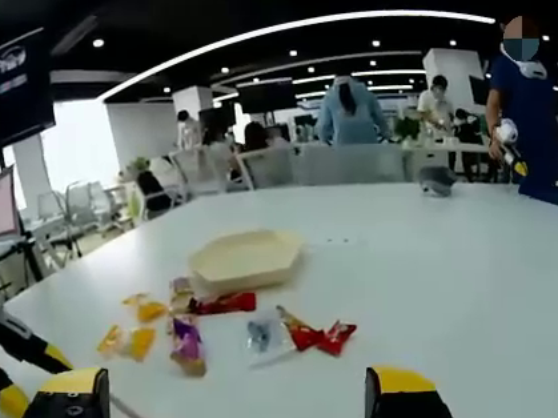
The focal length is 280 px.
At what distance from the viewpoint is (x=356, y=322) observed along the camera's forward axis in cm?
31.1

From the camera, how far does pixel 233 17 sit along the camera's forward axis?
336.2 centimetres

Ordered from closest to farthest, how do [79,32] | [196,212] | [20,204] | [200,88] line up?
[196,212] → [79,32] → [20,204] → [200,88]

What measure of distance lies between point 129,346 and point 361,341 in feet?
0.907

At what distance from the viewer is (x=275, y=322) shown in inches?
12.18

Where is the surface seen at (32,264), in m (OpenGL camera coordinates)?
(-0.886, -0.178, -0.717)

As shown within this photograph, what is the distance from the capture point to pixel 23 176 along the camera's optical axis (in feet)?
10.431

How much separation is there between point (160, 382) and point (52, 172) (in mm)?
5185

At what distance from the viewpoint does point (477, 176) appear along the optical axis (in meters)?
3.495

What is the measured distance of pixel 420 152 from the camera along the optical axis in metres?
2.474

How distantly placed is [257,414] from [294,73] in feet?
21.772

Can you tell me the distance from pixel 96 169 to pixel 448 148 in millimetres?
5587

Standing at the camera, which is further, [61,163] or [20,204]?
[61,163]

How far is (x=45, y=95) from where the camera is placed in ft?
1.870

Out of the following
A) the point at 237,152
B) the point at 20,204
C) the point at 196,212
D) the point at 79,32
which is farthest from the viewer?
the point at 20,204

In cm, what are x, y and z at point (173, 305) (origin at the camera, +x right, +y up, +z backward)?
(-15.3, -14.1, -37.6)

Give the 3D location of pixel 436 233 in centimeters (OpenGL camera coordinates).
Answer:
(33.6, -4.3, -53.2)

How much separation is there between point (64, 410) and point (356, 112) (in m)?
2.490

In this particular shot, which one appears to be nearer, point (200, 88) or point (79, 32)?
point (79, 32)

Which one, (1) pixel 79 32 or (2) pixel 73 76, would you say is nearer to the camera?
(1) pixel 79 32

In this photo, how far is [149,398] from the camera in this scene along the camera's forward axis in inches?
8.37

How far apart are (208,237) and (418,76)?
696.1cm

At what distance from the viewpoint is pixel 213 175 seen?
7.368 ft
